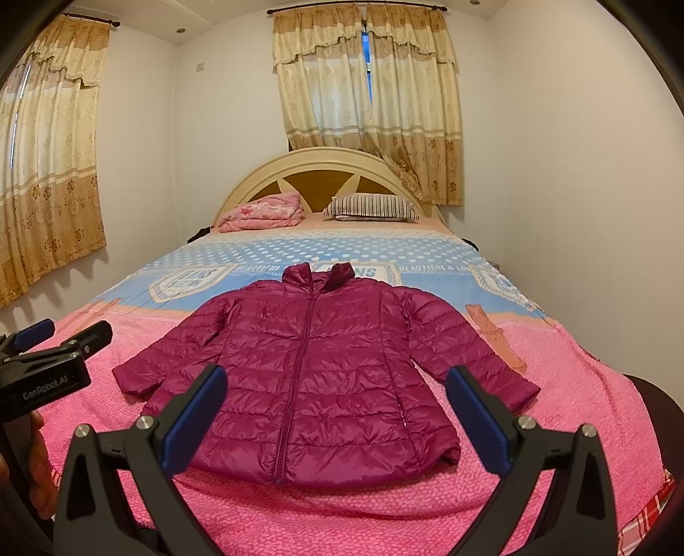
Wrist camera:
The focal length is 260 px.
Weighing pixel [398, 225] against pixel [225, 135] for camera distance, the nearer is pixel [398, 225].
Weighing pixel [417, 90] against pixel [388, 414] for camera distance, the nearer is pixel [388, 414].
Weighing pixel [197, 480] against pixel [333, 139] for camera distance, the nearer is pixel [197, 480].
Pixel [324, 178] lies at roughly 6.1 feet from the camera.
